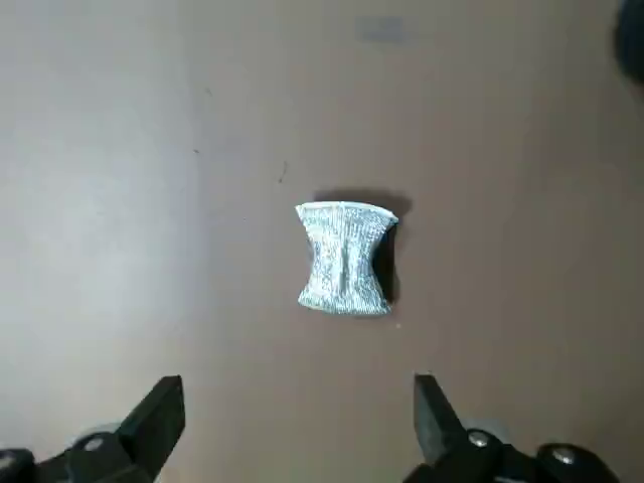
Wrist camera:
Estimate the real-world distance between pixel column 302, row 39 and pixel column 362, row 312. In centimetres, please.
25.6
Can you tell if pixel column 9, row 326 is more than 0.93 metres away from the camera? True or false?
false
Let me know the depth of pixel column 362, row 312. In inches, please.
15.3
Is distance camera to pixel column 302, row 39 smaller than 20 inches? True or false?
true
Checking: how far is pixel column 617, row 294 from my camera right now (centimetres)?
38.2
